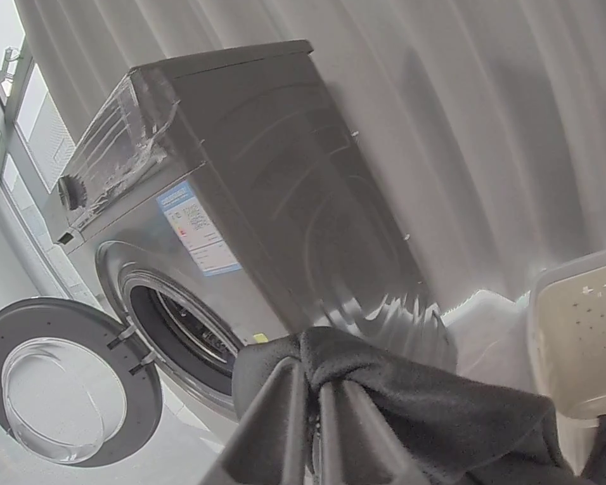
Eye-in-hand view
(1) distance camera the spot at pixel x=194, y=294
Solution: Looks like 46.3 centimeters.
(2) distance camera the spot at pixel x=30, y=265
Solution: Looks like 323.5 centimeters.
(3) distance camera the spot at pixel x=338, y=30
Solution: Looks like 67.1 centimeters.
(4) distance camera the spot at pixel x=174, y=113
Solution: Looks like 30.5 centimeters.
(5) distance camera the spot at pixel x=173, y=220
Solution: Looks like 36.5 centimeters.
